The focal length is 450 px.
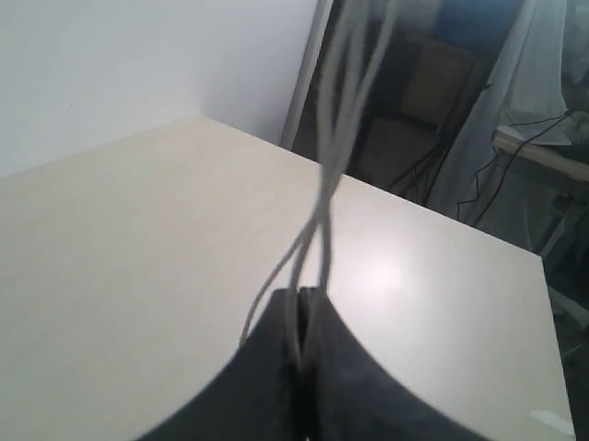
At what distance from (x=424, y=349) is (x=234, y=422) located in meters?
0.476

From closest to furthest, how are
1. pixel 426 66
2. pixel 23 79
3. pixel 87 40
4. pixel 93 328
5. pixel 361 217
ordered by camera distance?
pixel 93 328
pixel 23 79
pixel 87 40
pixel 361 217
pixel 426 66

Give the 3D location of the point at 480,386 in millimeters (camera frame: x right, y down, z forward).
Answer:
(193, 191, 469)

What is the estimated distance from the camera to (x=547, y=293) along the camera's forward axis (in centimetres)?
67.2

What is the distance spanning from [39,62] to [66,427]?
16.51 inches

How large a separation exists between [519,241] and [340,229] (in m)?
1.115

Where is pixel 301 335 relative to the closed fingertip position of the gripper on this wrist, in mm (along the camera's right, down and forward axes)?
(0, -3, -22)

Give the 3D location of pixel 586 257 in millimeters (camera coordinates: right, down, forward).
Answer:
(918, 180, 1431)

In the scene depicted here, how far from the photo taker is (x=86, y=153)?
0.666 meters

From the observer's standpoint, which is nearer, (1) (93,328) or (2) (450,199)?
(1) (93,328)

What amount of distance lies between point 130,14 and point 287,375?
673 mm

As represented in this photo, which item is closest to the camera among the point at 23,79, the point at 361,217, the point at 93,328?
the point at 93,328

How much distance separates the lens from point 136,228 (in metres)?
0.546

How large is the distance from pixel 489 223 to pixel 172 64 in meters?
1.232

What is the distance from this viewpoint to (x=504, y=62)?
189.4 cm

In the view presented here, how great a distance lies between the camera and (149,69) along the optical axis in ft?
2.382

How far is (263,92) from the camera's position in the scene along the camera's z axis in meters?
1.136

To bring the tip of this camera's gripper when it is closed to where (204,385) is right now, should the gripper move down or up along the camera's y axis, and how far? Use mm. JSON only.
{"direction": "down", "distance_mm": 124}

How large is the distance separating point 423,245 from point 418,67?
2190 mm

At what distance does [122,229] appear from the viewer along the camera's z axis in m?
0.538

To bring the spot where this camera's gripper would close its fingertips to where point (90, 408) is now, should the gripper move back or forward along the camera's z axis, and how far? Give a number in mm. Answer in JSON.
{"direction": "forward", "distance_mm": 224}

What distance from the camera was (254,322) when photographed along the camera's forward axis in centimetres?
46.1

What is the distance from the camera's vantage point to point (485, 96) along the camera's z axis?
1.892 m

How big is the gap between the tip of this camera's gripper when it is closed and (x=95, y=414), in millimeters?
295

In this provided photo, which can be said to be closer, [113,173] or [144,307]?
[144,307]

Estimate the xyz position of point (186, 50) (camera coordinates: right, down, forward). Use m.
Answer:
(-0.184, -0.260, 0.787)

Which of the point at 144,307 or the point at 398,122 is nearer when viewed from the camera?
the point at 144,307
